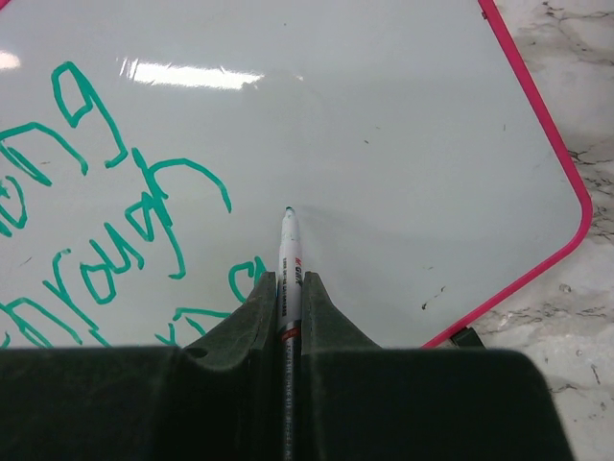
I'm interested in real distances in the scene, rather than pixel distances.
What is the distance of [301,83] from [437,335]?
0.168m

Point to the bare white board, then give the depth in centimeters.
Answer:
(403, 125), 19.0 centimeters

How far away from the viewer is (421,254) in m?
0.214

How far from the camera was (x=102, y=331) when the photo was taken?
21.2cm

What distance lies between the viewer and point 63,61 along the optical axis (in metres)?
0.168

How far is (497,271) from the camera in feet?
0.729

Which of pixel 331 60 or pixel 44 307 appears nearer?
pixel 331 60

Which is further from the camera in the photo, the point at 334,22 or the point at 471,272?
the point at 471,272

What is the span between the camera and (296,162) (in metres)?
0.192

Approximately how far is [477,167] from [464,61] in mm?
54

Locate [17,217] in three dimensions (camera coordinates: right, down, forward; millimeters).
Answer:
(-147, -8, 188)

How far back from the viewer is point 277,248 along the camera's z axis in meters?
0.206

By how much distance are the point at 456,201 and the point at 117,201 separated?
0.178 meters

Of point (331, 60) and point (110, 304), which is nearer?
point (331, 60)

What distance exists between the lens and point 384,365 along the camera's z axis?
34 millimetres

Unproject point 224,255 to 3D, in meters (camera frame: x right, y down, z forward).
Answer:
(-0.046, 0.013, 0.204)

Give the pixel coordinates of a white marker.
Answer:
[288,250]

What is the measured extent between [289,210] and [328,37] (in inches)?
3.29

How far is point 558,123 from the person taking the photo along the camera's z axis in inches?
10.31
